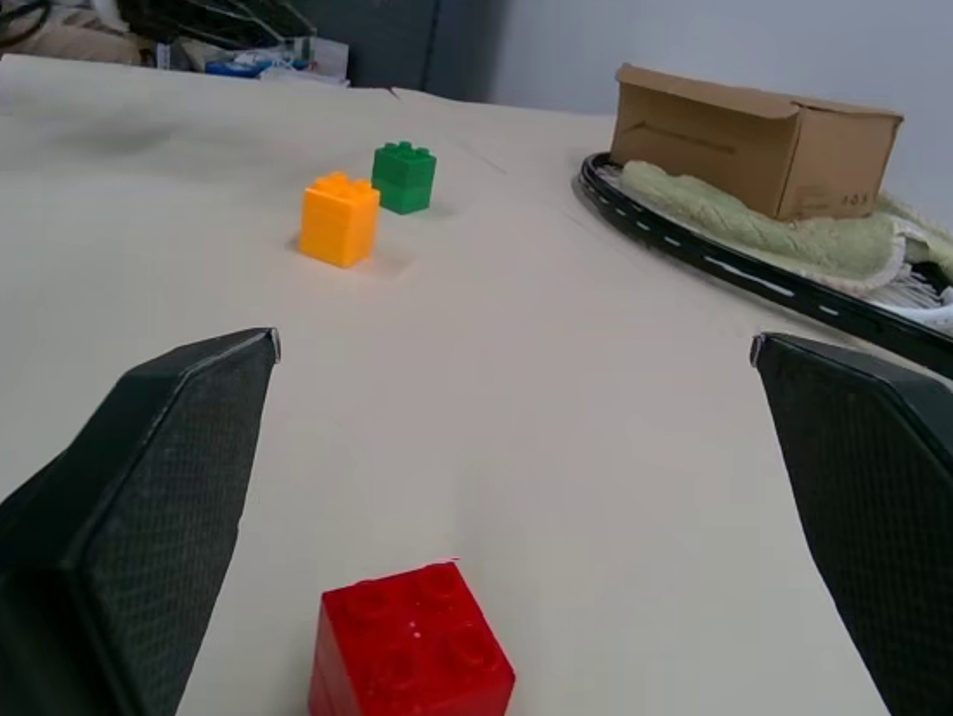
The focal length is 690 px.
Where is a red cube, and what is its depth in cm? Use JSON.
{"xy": [413, 654], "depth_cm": 12.6}
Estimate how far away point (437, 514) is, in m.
0.209
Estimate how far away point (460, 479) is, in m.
0.226
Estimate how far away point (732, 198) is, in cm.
53.0
